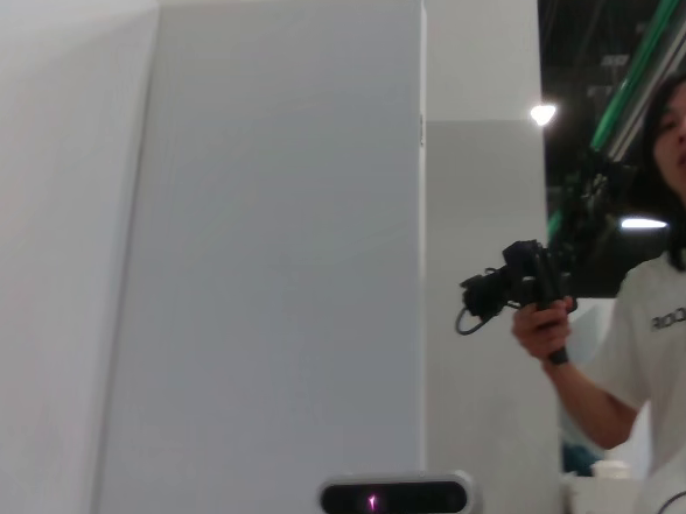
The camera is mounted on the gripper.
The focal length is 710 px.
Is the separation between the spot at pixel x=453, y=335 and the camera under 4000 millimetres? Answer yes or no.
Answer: Yes
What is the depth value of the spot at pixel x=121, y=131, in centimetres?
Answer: 92.7 centimetres
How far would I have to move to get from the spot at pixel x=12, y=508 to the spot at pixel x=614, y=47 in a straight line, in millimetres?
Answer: 4957 millimetres
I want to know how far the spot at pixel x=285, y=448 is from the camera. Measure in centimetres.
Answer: 83.7 centimetres
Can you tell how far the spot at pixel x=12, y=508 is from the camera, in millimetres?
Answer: 676 millimetres
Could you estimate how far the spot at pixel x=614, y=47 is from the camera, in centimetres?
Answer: 484.3 centimetres
